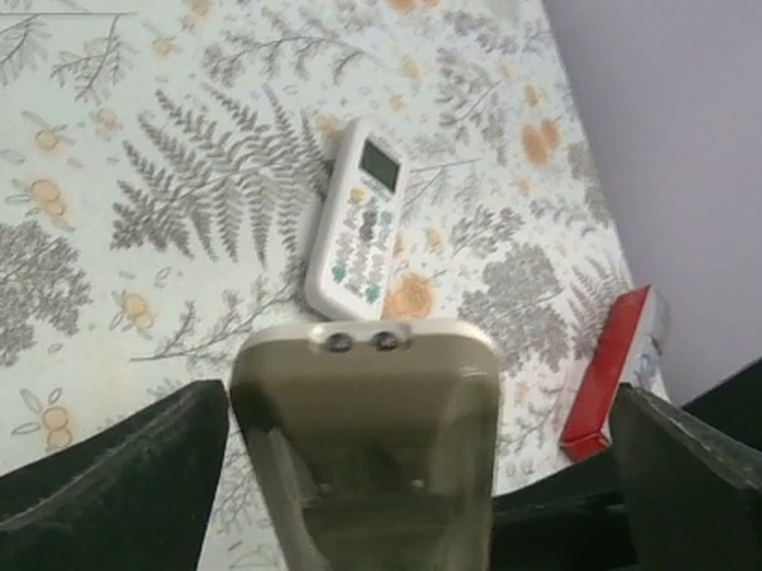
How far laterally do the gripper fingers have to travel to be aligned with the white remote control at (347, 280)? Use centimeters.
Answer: left 4.2 centimeters
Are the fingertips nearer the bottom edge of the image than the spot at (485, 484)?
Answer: no
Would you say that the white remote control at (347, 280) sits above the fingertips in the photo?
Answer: yes
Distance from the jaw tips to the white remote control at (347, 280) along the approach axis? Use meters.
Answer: about 0.185 meters
